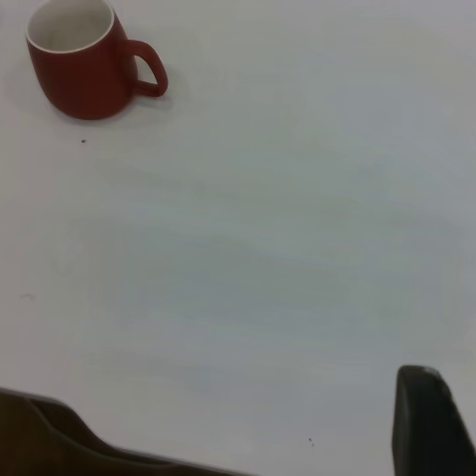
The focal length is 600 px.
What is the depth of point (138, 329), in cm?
49.0
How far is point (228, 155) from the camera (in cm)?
57.3
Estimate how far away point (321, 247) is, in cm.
52.2
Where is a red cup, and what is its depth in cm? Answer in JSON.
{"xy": [80, 59], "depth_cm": 53.0}
